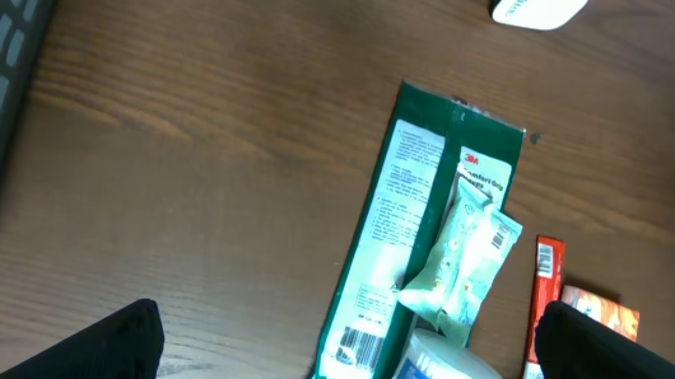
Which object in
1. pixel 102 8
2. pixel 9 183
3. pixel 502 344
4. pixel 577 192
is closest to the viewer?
pixel 9 183

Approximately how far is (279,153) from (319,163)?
1.48 inches

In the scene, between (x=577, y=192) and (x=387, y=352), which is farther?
(x=577, y=192)

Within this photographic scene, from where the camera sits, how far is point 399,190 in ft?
1.270

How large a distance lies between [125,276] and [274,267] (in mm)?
122

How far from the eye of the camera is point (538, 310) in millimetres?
407

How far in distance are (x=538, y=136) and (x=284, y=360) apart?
34.1 cm

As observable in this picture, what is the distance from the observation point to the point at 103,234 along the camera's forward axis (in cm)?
34.6

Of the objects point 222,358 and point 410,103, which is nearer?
point 222,358

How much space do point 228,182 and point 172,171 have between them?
48 mm

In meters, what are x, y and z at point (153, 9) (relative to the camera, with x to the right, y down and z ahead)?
(-0.168, -0.165, 0.374)

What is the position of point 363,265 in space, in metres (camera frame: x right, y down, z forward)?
(0.024, 0.068, 0.376)

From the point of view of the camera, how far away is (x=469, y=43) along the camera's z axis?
435 mm

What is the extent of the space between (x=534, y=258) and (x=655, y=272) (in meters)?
0.153

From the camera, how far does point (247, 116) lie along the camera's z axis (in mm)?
380

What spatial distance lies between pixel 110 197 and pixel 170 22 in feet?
0.547

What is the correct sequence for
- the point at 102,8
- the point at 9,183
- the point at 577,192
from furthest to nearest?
the point at 577,192
the point at 102,8
the point at 9,183

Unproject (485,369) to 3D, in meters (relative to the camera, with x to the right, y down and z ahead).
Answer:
(0.120, 0.145, 0.334)

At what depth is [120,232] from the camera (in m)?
0.349

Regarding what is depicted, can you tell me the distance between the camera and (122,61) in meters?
0.364

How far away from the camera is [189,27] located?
0.379m

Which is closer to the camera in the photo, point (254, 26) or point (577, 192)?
point (254, 26)

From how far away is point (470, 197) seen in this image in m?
0.382
